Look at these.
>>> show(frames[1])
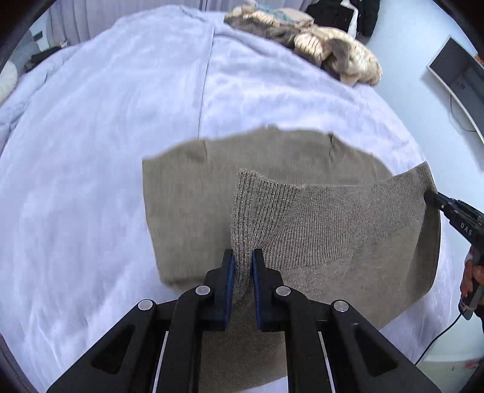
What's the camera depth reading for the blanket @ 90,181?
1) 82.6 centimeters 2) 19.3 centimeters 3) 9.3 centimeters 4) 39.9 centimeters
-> 2
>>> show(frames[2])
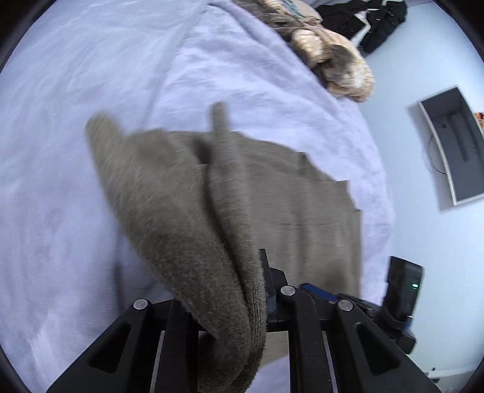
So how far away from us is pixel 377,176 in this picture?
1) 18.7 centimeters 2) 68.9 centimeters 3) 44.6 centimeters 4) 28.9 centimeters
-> 3
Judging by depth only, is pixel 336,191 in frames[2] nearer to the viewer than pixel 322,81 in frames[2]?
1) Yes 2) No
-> 1
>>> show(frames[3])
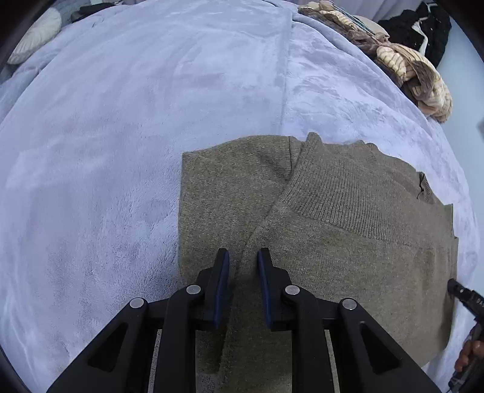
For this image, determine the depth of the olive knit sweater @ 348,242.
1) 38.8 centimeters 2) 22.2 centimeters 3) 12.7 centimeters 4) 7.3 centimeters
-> 3
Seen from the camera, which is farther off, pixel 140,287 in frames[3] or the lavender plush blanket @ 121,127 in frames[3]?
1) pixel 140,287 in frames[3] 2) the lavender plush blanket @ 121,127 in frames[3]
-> 2
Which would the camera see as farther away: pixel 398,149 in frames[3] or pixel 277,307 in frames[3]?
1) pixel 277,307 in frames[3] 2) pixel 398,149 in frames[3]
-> 2
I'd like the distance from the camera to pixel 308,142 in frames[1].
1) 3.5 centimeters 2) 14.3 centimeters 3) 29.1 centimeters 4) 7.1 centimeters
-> 3
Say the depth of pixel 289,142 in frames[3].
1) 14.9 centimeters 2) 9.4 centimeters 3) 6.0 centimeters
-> 1
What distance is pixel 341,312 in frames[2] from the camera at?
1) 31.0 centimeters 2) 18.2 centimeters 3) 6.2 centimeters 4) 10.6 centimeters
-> 3
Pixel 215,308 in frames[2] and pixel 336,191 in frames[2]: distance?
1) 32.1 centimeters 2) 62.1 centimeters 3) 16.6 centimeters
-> 1
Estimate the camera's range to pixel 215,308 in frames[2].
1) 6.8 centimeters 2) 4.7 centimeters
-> 1
